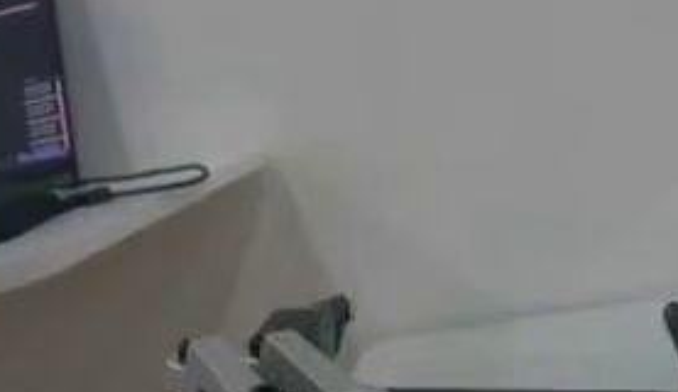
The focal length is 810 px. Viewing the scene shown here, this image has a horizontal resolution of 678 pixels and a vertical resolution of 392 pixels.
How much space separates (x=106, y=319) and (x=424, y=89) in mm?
419

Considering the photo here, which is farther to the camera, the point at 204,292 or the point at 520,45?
the point at 204,292

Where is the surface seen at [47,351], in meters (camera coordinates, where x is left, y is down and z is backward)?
(0.302, 0.161, -0.935)

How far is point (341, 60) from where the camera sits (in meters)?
0.763

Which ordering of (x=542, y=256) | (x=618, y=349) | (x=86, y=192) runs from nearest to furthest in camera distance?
(x=618, y=349), (x=86, y=192), (x=542, y=256)

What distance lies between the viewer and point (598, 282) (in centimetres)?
73.2

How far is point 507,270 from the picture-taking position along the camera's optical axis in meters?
0.758

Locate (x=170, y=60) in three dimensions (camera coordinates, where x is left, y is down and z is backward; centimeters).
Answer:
(16.2, -13.4, -81.8)

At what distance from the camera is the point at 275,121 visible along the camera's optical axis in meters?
0.797

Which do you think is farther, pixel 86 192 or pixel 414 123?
pixel 414 123

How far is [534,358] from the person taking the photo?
664mm

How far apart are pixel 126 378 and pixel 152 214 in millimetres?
354

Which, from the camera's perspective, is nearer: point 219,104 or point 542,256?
point 542,256

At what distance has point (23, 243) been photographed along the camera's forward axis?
56.5cm

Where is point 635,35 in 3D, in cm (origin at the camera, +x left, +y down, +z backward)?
(-26.0, -14.0, -67.0)

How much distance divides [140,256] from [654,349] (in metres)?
0.519

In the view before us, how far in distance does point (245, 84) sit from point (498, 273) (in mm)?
302

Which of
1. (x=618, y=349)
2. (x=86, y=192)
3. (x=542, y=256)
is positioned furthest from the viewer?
(x=542, y=256)

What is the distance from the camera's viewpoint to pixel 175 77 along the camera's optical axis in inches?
32.32

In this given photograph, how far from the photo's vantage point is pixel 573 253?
28.87 inches

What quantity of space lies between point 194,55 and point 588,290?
44.0 cm

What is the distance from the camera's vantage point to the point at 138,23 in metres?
0.820

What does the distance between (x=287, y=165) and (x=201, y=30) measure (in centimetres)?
15.4
